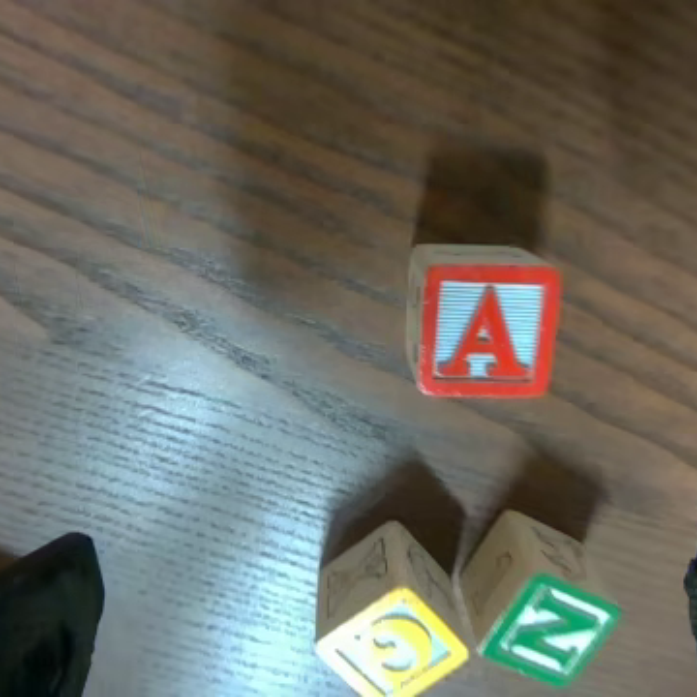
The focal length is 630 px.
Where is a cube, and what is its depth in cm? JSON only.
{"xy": [543, 610], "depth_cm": 16.1}
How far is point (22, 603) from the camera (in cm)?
7.8
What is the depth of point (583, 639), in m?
0.166
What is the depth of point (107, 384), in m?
0.166
